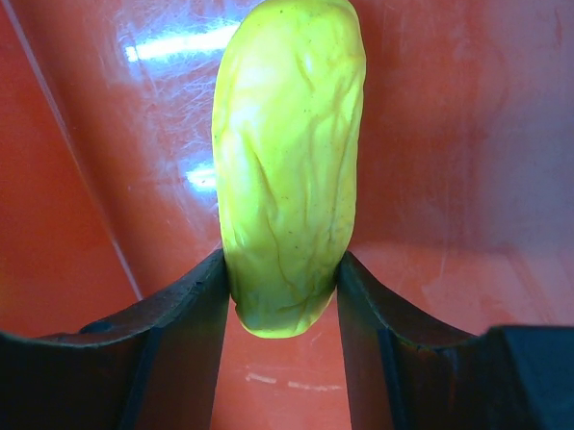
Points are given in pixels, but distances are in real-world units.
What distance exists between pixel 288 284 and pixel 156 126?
91 mm

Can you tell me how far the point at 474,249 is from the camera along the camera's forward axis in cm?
15.6

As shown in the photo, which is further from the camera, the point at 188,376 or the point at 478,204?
the point at 478,204

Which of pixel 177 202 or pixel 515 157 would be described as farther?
pixel 177 202

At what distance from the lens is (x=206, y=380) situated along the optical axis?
108mm

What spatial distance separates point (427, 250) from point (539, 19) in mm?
92

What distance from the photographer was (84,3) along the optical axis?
145 mm

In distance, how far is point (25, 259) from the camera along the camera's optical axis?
0.149 meters

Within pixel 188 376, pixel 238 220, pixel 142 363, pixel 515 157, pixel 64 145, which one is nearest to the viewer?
pixel 142 363

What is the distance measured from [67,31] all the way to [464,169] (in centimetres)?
16.6

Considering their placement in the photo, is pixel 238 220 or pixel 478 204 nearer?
pixel 238 220

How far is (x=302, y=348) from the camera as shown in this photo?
0.201 m

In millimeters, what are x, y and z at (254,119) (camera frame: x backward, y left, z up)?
(-103, 9, 26)

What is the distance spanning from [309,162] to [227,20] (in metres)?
0.067

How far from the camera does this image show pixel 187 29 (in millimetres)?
140

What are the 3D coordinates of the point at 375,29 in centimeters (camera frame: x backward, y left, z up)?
(-12.8, -3.0, 6.4)

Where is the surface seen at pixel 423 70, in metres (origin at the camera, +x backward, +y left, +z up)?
(-0.131, -0.048, 0.051)

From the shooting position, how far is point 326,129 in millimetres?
107

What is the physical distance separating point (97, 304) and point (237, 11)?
0.143 metres

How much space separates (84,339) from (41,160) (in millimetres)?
125

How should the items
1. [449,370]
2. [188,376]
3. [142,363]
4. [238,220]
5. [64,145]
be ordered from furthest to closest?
[64,145]
[238,220]
[188,376]
[142,363]
[449,370]

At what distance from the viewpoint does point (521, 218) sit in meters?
0.146

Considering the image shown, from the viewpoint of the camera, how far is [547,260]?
15.1 cm
